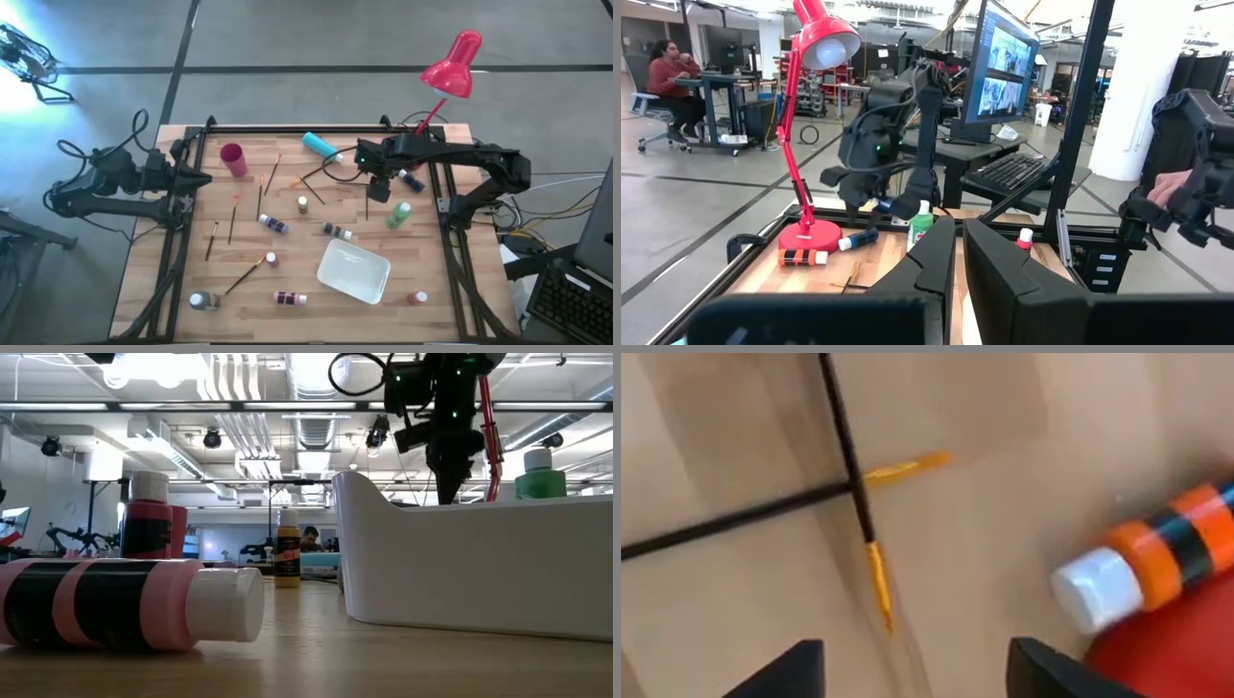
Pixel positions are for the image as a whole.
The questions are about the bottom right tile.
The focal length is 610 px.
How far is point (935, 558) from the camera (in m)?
0.231
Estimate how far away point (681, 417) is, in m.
0.201
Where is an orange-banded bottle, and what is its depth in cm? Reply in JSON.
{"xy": [1186, 534], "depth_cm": 22.0}
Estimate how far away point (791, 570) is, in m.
0.220
